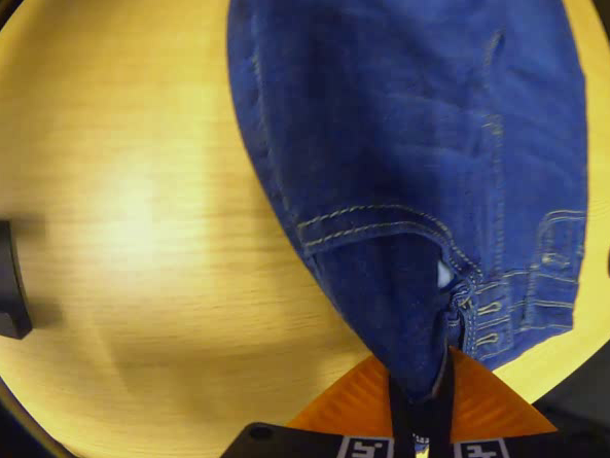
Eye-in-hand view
Input: What is the Euclidean distance between the spot at pixel 582,324 and the spot at pixel 504,21? In millimetres, please. A rough figure will do.
Output: About 367mm
Input: Quick sanity check: the spot at pixel 146,309 more than 90mm out from the camera? (yes/no)
Output: Yes
Input: Tell me how far it is between the spot at pixel 185,242 and the spot at pixel 147,289. In millimetres, please. A rough figure will do.
Output: About 31mm
